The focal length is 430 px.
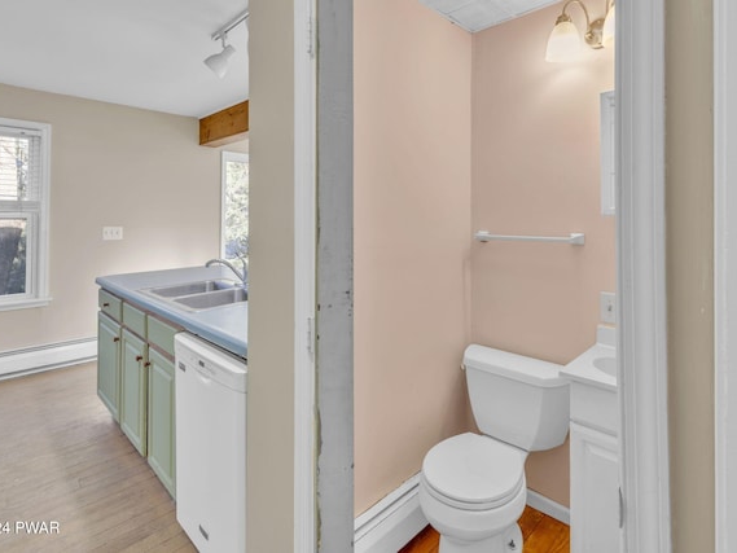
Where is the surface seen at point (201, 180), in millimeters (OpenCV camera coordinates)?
(-1745, -1003, 4509)

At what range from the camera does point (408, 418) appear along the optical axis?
186cm

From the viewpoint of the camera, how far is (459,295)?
2.10m

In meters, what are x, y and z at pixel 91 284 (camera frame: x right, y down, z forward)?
(-2.52, 0.07, 3.93)

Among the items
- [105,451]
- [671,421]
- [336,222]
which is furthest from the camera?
[105,451]

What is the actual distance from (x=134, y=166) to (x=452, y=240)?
3.43 m

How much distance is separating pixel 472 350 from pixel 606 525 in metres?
0.84

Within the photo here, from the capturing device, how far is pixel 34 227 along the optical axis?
365 centimetres

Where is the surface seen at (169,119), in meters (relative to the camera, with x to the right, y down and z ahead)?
(-1.96, -1.54, 4.24)

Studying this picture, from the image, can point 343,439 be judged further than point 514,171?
No

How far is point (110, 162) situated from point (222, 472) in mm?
3571

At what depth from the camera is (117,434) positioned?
8.68ft

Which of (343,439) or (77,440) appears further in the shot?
(77,440)

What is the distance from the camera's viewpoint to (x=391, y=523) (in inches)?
68.0

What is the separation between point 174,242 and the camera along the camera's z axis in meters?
4.37

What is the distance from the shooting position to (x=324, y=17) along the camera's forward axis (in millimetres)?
1024

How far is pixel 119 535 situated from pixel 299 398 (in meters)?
1.36

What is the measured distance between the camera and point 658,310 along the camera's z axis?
44 cm

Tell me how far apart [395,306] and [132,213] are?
11.1 feet

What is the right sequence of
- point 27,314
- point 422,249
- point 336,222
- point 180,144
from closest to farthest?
point 336,222 < point 422,249 < point 27,314 < point 180,144

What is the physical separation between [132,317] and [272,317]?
1.42m

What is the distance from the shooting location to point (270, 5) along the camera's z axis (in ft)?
3.84

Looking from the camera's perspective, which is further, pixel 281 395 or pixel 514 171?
pixel 514 171
